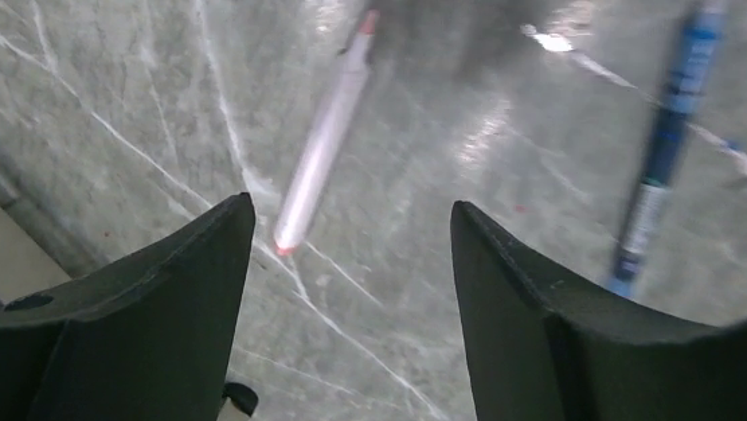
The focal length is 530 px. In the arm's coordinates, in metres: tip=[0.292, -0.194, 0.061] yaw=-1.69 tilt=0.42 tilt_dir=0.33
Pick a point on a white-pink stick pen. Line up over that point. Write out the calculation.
White-pink stick pen: pixel (337, 110)
Going straight down, the gripper lands at: (385, 128)
Gap right in the picture ≈ -0.018 m
Gap up in the picture ≈ 0.007 m
Picture right, in the arm's axes = (cos(yaw), sin(yaw)) = (cos(-1.69), sin(-1.69)) = (-0.119, -0.993)
Picture up, in the arm's axes = (-sin(yaw), cos(yaw)) = (0.993, -0.119)
Move = gap right × picture right + gap up × picture up = -0.018 × (-0.119, -0.993) + 0.007 × (0.993, -0.119) = (0.009, 0.017) m
Goal = tip + move = (0.292, -0.194) + (0.009, 0.017) = (0.301, -0.177) m
Length of the move = √(0.009² + 0.017²) = 0.019 m
Lined up already (within 0.02 m)? 0.019 < 0.02, so yes
